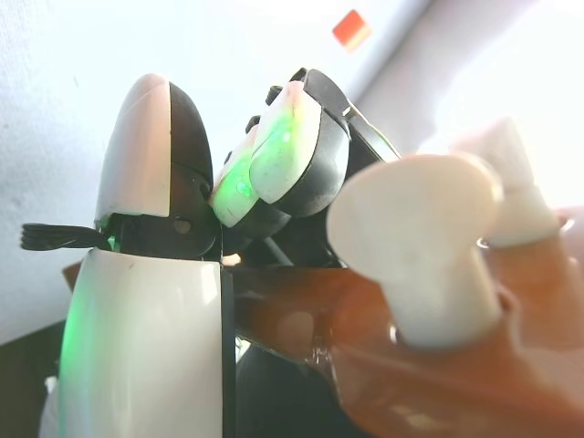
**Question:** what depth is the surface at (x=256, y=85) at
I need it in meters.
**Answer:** That's 0.278 meters.

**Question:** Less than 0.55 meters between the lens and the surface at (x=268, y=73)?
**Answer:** yes

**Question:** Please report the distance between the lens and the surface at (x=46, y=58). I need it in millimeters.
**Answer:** That's 171 millimeters.

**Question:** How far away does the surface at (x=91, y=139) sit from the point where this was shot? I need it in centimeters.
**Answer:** Approximately 23.7 centimeters.

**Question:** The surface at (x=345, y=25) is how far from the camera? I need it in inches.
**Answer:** Somewhere near 10.4 inches.

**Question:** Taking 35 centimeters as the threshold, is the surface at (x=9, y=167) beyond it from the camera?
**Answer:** no

